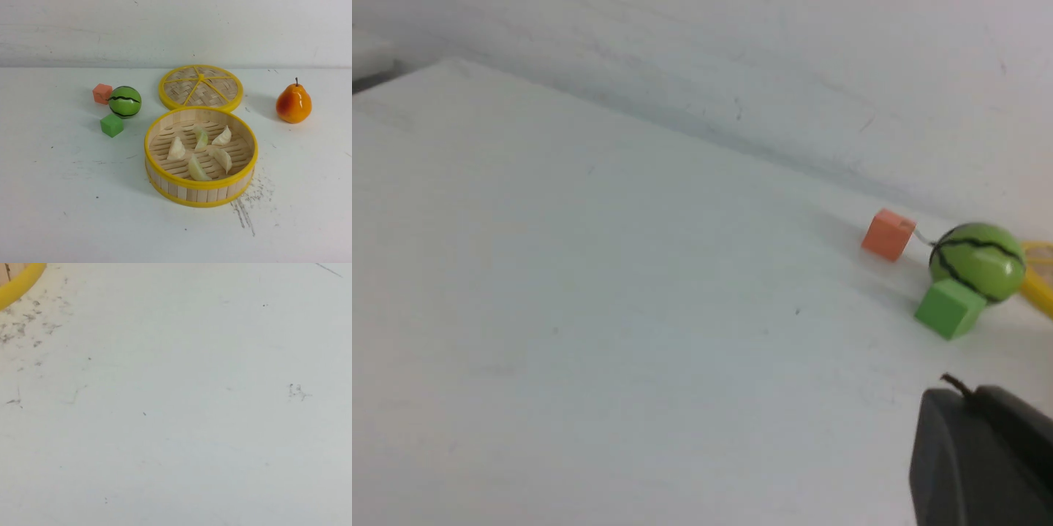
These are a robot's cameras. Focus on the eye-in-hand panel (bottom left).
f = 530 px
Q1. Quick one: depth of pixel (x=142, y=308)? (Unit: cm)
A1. It's roughly 37.5 cm from the lens.

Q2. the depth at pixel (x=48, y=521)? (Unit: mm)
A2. Close to 251 mm.

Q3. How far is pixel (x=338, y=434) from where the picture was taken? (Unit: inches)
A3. Close to 11.2 in.

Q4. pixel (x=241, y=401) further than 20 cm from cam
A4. Yes.

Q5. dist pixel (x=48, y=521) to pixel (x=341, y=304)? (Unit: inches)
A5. Somewhere around 9.8 in.

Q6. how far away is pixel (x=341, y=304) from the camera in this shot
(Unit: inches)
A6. Estimated at 14.8 in.

